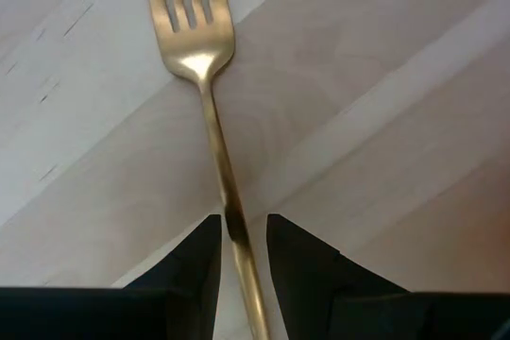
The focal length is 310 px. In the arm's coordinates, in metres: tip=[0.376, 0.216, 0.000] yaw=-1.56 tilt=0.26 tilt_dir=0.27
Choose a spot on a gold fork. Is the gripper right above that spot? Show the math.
Gold fork: at (213, 124)
Spot straight below the gripper: (242, 223)
Gap right in the picture: about -0.011 m
Gap up in the picture: about 0.036 m
Picture right, in the arm's axes = (cos(yaw), sin(yaw)) = (cos(-1.56), sin(-1.56)) = (0.011, -1.000)
Picture up, in the arm's axes = (-sin(yaw), cos(yaw)) = (1.000, 0.011)
Move = gap right * picture right + gap up * picture up = -0.011 * (0.011, -1.000) + 0.036 * (1.000, 0.011) = (0.036, 0.011) m
New position = tip + move = (0.376, 0.216) + (0.036, 0.011) = (0.412, 0.227) m
Length of the move = sqrt(0.036^2 + 0.011^2) = 0.038 m
Lined up (within 0.02 m)? 0.038 >= 0.02, so no
